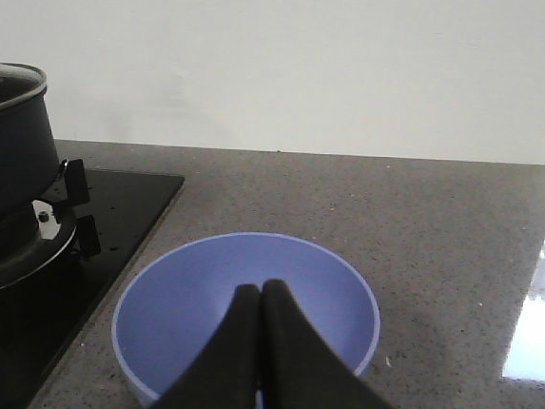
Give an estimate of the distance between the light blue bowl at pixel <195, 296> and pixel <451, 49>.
The direct distance between the light blue bowl at pixel <195, 296> and pixel <451, 49> works out to 17.2 in.
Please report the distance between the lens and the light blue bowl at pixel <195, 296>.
From where the picture was taken, the light blue bowl at pixel <195, 296> is about 13.0 in away.
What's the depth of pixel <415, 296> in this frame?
The camera depth at pixel <415, 296> is 15.1 in.
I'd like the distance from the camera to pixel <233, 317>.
Pixel <233, 317> is at a depth of 3.7 in.
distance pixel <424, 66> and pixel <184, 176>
The actual distance between pixel <424, 66> and pixel <184, 176> is close to 12.9 in.
